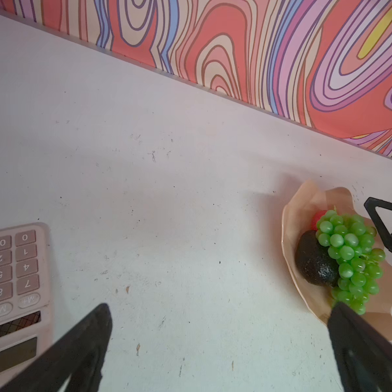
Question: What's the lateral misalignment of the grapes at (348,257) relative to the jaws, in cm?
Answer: right: 19.1 centimeters

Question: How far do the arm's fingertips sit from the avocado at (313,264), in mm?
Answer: approx. 288 millimeters

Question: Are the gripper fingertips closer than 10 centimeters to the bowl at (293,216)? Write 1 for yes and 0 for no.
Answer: 0

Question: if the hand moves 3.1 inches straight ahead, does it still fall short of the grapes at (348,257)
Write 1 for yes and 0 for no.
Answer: 1

